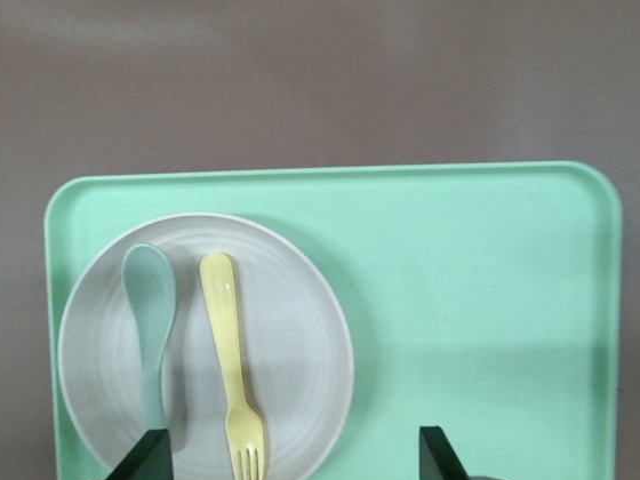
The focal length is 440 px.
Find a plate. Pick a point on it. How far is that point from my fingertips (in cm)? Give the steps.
Where the fingertips would meet: at (296, 437), depth ~ 16.4 cm
Plate: at (295, 337), depth ~ 29.8 cm
Ahead = object depth - fingertip depth = 29.8 - 16.4 = 13.4 cm
Right of the fingertips ~ -0.9 cm
Down from the fingertips ~ -1.8 cm
Distance = sqrt(ahead**2 + right**2 + down**2) = sqrt(13.4**2 + (-0.9)**2 + (-1.8)**2) = 13.6 cm
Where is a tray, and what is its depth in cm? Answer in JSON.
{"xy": [473, 274], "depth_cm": 28.8}
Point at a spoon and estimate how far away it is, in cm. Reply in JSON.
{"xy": [148, 277], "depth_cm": 29.0}
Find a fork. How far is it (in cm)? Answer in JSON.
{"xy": [245, 428], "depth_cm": 29.8}
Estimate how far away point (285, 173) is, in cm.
29.1
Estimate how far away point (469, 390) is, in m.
0.29
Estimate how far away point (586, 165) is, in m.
0.28
